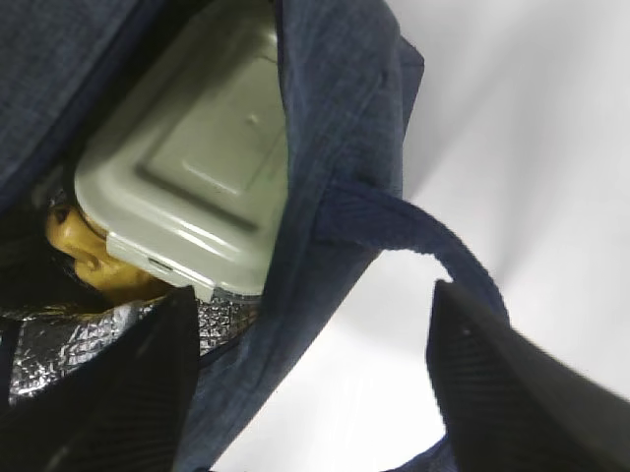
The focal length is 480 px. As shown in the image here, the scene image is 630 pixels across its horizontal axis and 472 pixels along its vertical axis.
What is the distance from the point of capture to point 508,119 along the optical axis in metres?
0.271

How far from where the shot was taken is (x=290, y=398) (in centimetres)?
29.5

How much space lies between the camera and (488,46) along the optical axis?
0.274 meters

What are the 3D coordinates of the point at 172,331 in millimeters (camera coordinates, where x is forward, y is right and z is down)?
(99, -30, 23)

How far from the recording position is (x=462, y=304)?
10.4cm

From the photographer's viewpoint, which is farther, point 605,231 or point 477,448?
point 605,231

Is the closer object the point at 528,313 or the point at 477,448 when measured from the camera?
the point at 477,448

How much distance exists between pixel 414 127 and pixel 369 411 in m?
0.169

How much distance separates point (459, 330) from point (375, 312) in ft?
0.607

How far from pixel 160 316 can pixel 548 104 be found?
0.805 ft

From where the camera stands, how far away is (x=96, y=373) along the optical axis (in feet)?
0.264

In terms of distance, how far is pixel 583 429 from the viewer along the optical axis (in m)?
0.064

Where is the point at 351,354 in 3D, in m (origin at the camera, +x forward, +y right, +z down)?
(0.284, 0.020, 0.080)

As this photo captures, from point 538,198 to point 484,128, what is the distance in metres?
0.049

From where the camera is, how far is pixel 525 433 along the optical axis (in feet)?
0.237

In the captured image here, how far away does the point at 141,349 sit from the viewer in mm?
88
